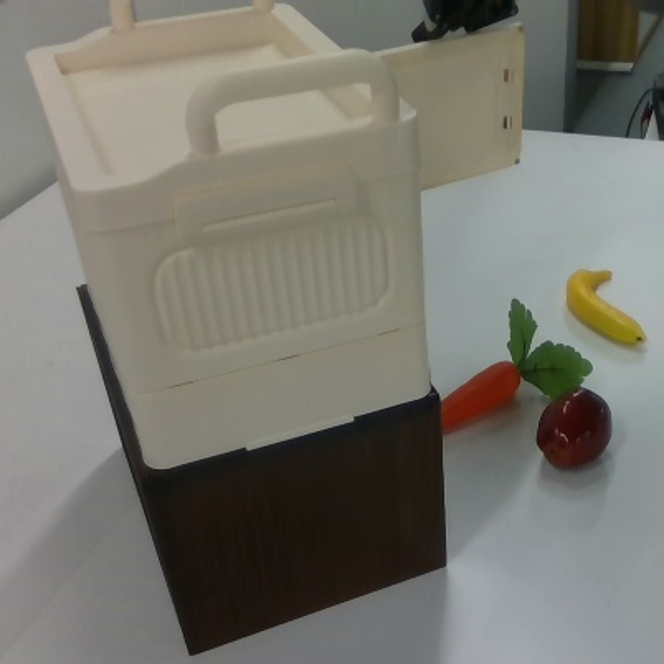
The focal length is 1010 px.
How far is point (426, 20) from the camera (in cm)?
104.6
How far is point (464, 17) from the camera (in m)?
1.04
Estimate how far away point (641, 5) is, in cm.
86.5
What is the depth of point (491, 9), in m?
1.05
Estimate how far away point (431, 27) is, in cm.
104.4
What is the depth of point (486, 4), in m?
1.02
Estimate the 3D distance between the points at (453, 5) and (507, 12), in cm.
6.9
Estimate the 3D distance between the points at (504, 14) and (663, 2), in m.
0.25
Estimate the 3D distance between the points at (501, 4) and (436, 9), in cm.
7.8
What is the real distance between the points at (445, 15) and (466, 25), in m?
0.04
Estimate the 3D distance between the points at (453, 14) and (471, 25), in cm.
3.4
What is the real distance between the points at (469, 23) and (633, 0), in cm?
23.5
